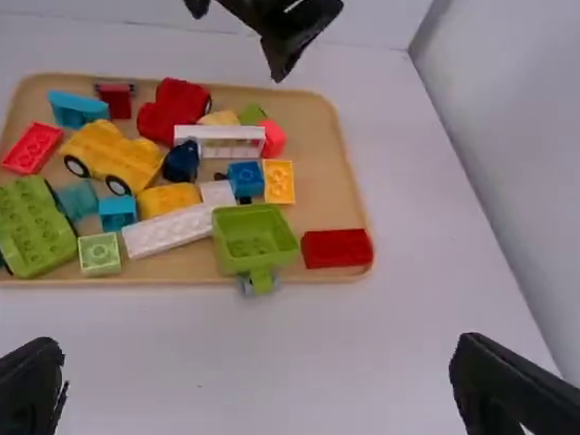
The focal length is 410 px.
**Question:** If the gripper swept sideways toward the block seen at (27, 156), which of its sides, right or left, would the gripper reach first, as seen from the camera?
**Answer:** Right.

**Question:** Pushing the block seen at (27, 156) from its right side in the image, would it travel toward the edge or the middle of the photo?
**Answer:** The edge.

